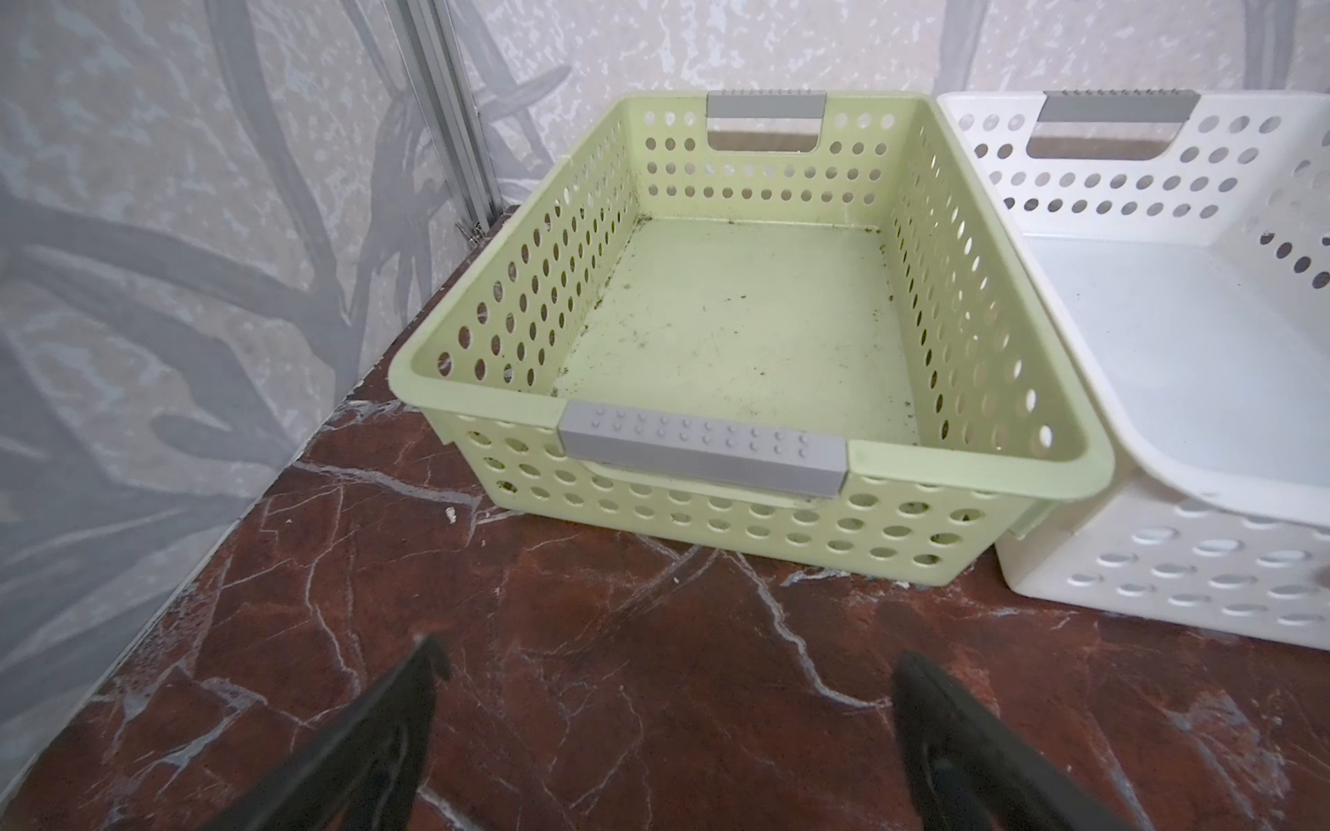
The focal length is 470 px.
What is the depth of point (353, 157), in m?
0.33
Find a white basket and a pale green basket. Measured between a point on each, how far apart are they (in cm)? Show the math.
White basket: at (1175, 252), depth ~ 31.1 cm
Pale green basket: at (778, 289), depth ~ 30.6 cm
Gap in the image plane ~ 26.8 cm
Depth gap = 31.1 - 30.6 = 0.5 cm
Straight-line distance = sqrt(gap in the image plane**2 + depth gap**2) = sqrt(26.8**2 + 0.5**2) = 26.8 cm
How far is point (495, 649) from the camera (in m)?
0.17
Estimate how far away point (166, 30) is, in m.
0.23
